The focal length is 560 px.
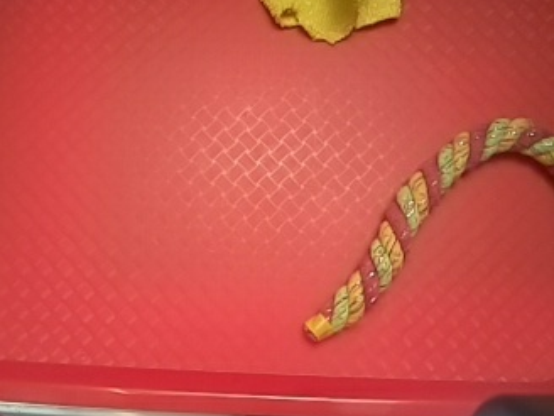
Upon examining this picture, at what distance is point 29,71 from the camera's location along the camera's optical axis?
328 millimetres

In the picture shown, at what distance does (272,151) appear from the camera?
0.325m

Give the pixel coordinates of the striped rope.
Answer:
(414,200)

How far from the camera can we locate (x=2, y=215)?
31.3 centimetres

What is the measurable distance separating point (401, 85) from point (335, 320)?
0.464 ft

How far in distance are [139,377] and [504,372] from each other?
203 mm

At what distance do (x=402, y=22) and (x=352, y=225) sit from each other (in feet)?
0.410

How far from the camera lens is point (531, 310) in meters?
0.318

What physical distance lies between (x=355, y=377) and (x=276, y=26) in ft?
0.683

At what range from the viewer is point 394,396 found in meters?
0.293

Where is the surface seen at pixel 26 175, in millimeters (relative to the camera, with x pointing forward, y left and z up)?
(318, 147, 20)

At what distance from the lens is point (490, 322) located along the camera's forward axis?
315mm

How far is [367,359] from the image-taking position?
0.309 m

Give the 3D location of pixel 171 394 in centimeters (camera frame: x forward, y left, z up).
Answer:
(28.7, 5.6, -9.9)

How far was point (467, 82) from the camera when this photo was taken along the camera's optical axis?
1.104ft
